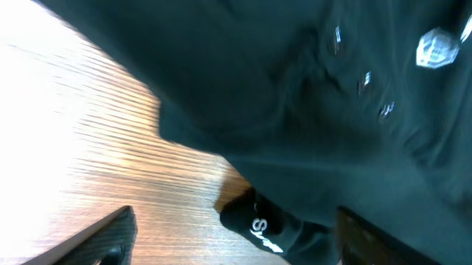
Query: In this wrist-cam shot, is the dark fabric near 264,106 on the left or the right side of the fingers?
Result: Right for the dark fabric near 264,106.
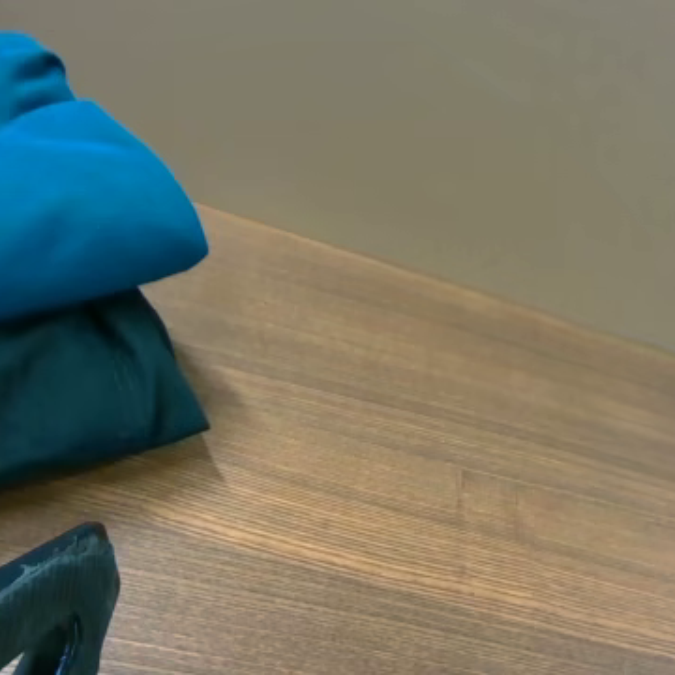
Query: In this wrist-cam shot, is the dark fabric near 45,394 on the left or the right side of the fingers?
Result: Left for the dark fabric near 45,394.
